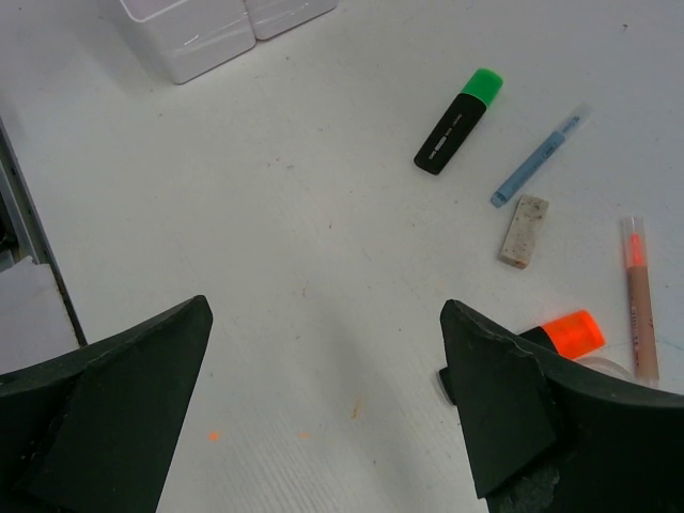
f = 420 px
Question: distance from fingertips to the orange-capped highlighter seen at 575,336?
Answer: Looks like 19.5 cm.

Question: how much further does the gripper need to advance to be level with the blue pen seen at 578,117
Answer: 22.8 cm in the pointing direction.

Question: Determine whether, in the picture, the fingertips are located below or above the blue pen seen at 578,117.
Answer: The fingertips appear below the blue pen seen at 578,117 in the picture.

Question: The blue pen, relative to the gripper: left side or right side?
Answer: Pretty sure it's right.

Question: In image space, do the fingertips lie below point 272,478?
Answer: No.

